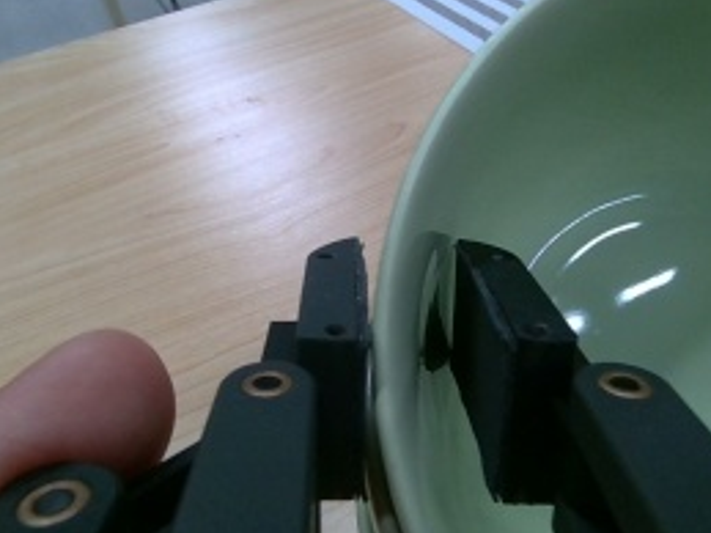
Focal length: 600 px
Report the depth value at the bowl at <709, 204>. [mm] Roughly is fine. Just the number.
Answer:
155
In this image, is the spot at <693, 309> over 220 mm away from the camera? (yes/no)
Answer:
no
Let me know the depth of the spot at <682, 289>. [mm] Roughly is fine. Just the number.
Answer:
155
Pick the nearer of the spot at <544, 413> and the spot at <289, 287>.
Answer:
spot at <544, 413>
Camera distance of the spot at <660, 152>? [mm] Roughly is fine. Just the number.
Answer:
149
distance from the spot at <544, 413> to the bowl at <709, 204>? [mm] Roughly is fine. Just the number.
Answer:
115
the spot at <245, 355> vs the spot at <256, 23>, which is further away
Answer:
spot at <256, 23>
